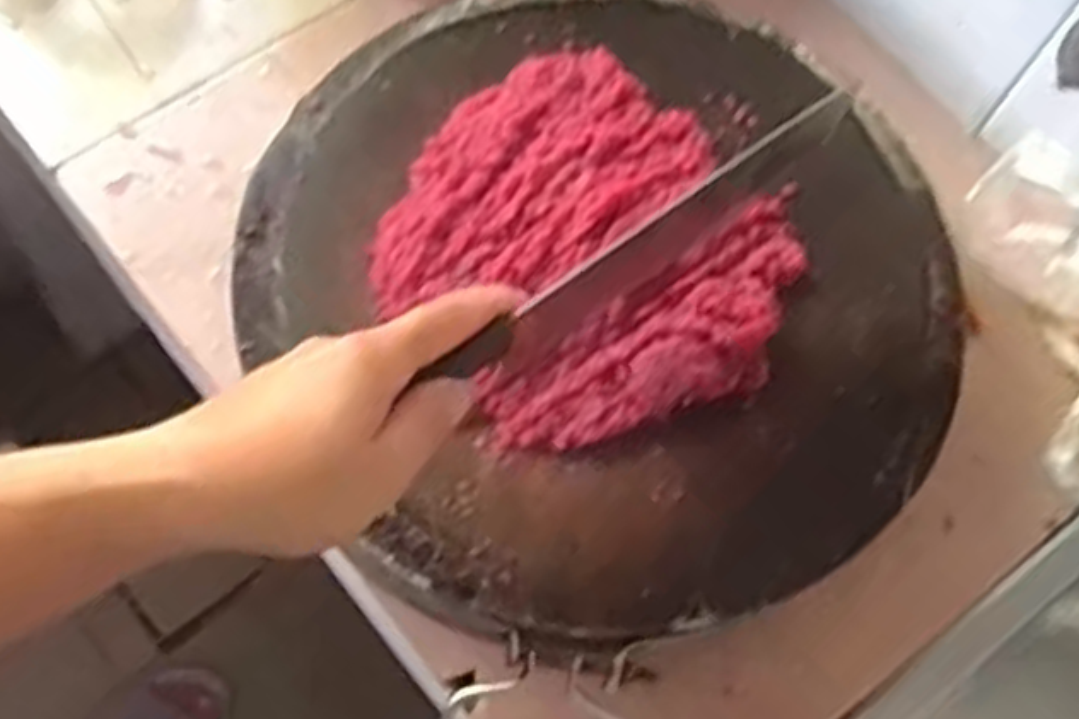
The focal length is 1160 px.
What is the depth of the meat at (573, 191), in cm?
59.1
